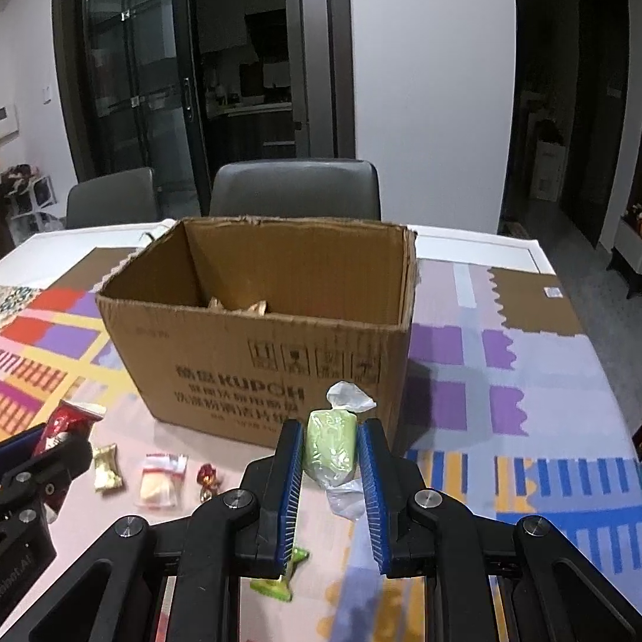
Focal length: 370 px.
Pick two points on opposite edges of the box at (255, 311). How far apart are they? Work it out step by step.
Real span ≈ 20.5 cm
Edges: (254, 444), (257, 217)
Span in pixels = sqrt((257 - 254)^2 + (444 - 217)^2) = 227 px
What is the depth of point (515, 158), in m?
2.832
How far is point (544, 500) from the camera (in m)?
0.245
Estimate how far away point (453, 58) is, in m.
0.952
